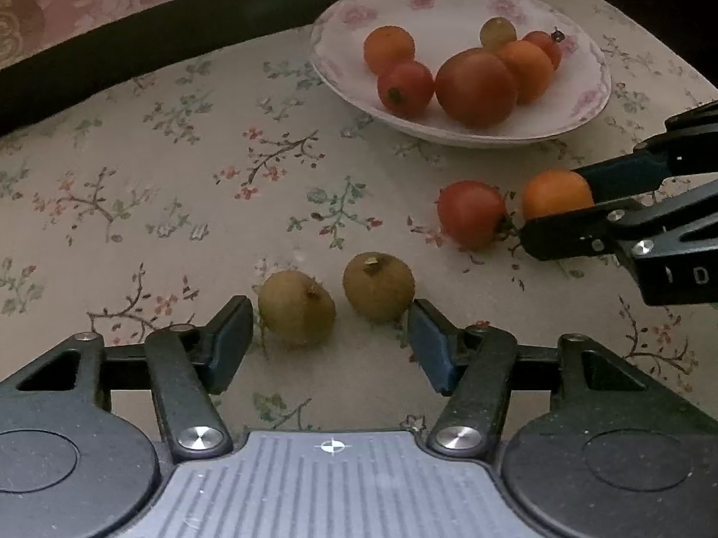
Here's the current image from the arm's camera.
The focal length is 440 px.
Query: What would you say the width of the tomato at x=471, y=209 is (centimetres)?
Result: About 3 centimetres across.
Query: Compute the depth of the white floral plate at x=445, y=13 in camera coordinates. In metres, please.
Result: That's 0.29 metres.
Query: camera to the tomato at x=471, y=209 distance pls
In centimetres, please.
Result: Its depth is about 17 centimetres.
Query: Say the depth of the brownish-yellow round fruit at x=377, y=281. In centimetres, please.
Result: Roughly 16 centimetres from the viewpoint.
